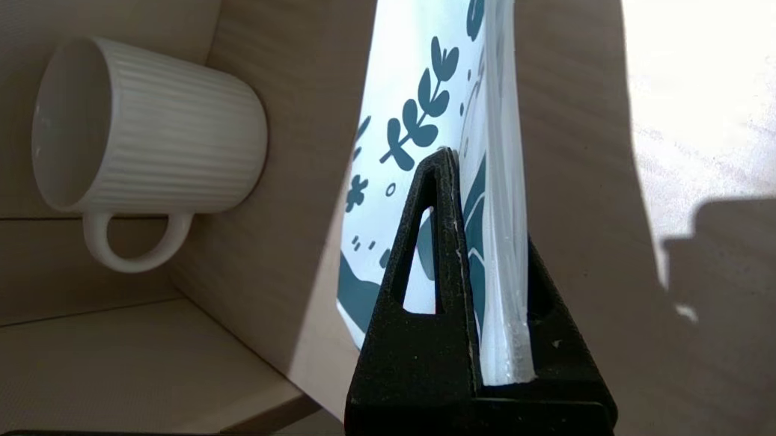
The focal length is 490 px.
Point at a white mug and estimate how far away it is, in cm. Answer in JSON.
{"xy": [150, 134], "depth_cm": 24.8}
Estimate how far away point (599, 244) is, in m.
0.191
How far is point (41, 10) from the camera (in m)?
0.262
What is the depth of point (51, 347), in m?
0.258
